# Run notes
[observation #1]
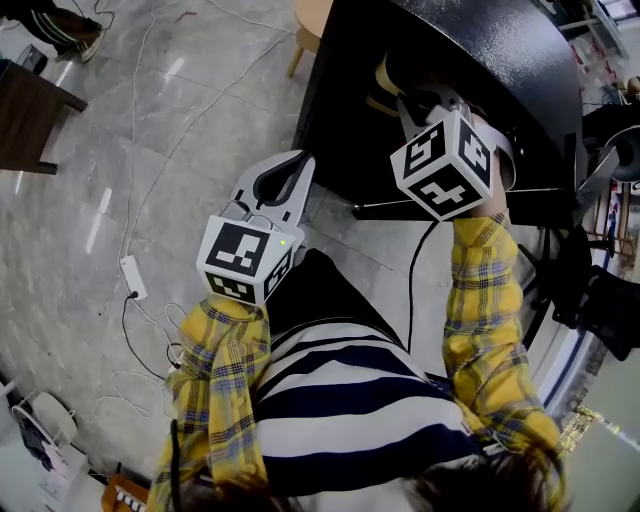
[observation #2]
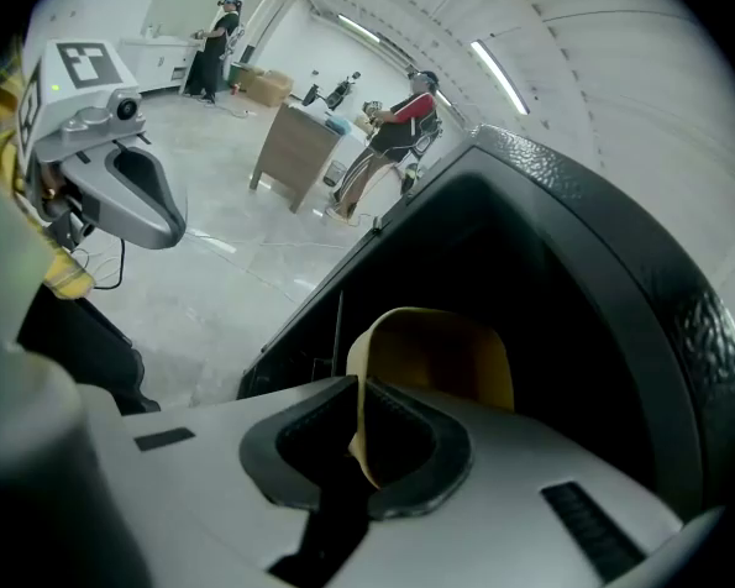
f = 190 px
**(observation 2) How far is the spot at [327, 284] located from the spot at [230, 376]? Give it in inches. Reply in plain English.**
distance from the spot at [327, 284] to the spot at [230, 376] is roughly 33.9 inches

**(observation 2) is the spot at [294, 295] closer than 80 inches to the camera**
yes

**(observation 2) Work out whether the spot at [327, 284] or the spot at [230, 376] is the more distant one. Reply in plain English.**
Measured from the camera, the farther of the spot at [327, 284] and the spot at [230, 376] is the spot at [230, 376].

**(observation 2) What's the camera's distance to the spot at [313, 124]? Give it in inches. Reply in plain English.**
The spot at [313, 124] lies at roughly 36.1 inches from the camera.

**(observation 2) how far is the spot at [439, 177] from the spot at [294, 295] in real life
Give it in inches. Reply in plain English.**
distance from the spot at [294, 295] to the spot at [439, 177] is roughly 44.7 inches

